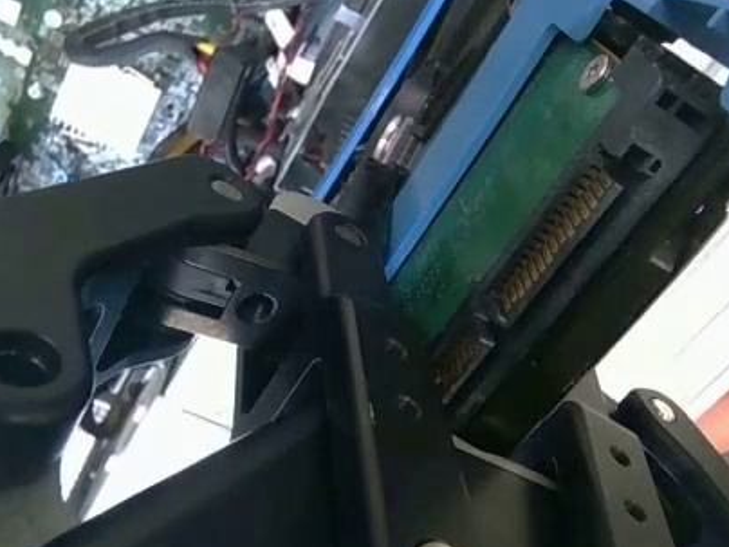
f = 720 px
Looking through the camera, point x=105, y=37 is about 8.0 in away.
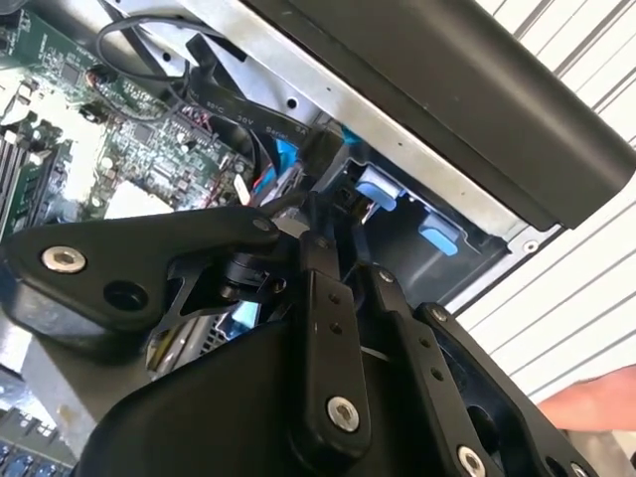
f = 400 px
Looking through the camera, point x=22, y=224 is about 12.7 in away.
